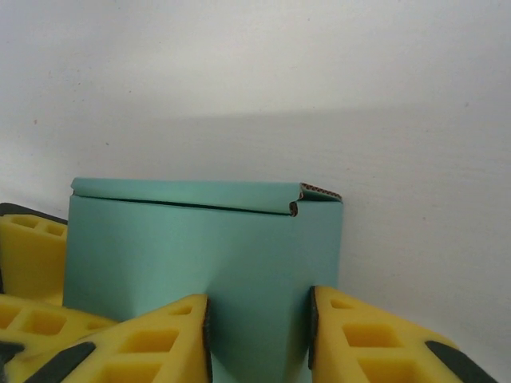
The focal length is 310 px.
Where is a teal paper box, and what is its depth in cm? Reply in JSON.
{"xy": [152, 243], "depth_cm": 9.8}
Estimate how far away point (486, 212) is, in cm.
9.0
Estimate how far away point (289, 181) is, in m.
0.122
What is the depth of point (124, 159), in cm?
17.2
